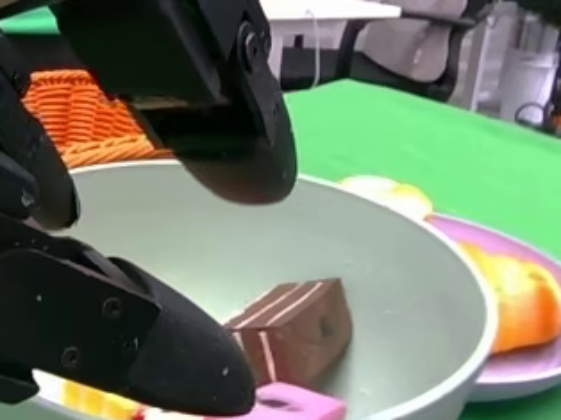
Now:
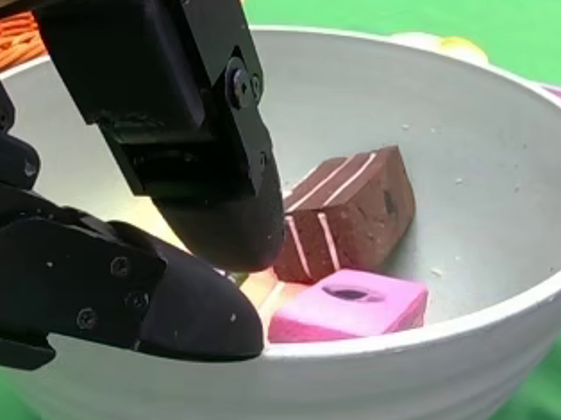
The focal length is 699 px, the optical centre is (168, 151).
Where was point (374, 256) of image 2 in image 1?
[305, 372]
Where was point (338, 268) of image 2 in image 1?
[274, 380]
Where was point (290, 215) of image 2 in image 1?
[239, 330]
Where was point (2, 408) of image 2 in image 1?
out of view
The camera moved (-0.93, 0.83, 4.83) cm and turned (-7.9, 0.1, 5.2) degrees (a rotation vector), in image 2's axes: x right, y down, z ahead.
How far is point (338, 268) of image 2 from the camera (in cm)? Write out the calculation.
In image 1: (274, 380)
Lens distortion: small
With the camera's turn undone = (274, 380) rotated by (7.9, -0.1, -5.2) degrees = (285, 267)
Parallax in x = 285 - 338 = -53 px
Pixels from centre = 285 - 168 = 117 px
Depth = (focal length * move right - pixels from centre * move ahead) / parallax = (699 * (-0.93) - 117 * 4.83) / (-53) = (-650.07 - 565.11) / (-53) = -1215.18 / (-53) = 22.9 cm
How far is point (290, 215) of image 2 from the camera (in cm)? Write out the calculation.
In image 1: (239, 330)
Lens distortion: small
With the camera's turn undone = (239, 330) rotated by (7.9, -0.1, -5.2) degrees = (247, 223)
Parallax in x = 247 - 290 = -43 px
Pixels from centre = 247 - 168 = 79 px
Depth = (focal length * move right - pixels from centre * move ahead) / parallax = (699 * (-0.93) - 79 * 4.83) / (-43) = (-650.07 - 381.57) / (-43) = -1031.64 / (-43) = 24.0 cm
